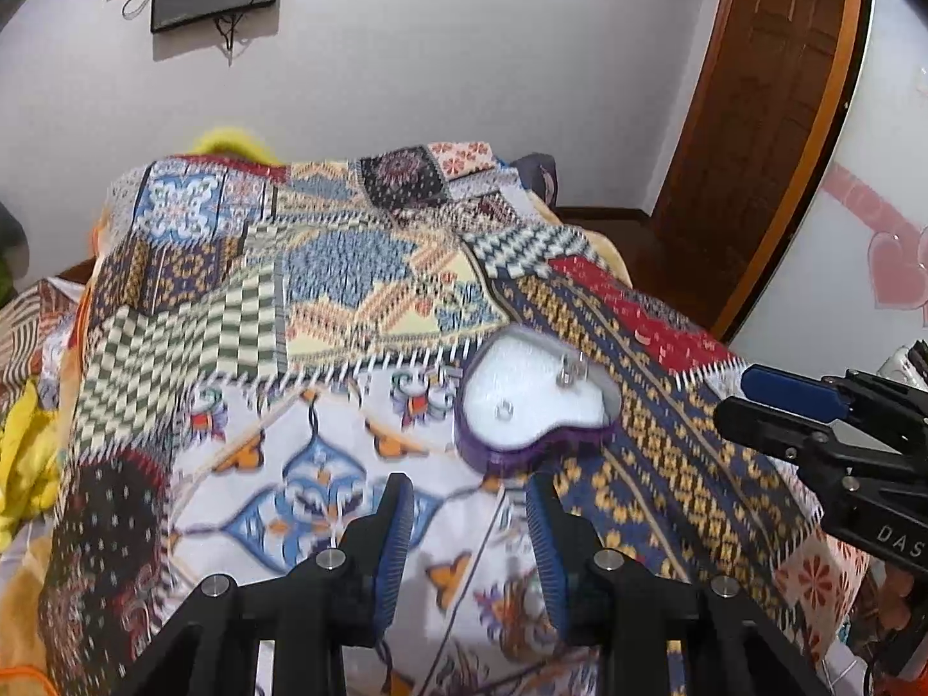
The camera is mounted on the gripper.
(1) Looking at the purple heart-shaped box, how wide is it? In m, please.
Solution: 0.092
(2) What is the distance between the camera and the purple heart-shaped box? In m, please.
Solution: 0.259
(3) Quick one: depth of the patchwork bedspread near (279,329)? In m, please.
Solution: 0.269
